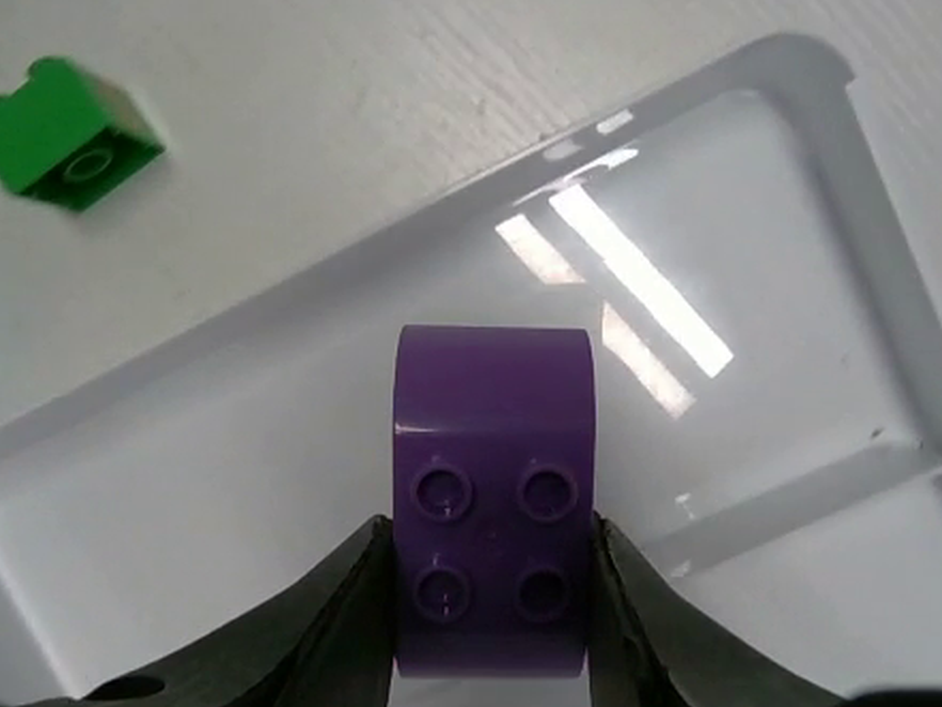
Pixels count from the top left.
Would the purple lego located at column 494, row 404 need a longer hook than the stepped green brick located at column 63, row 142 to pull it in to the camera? no
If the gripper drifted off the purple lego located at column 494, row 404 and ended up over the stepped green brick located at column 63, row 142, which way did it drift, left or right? left
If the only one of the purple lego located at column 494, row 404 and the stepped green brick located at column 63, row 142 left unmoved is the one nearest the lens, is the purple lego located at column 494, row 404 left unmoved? yes
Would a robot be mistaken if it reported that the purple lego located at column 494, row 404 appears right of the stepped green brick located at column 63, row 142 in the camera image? no
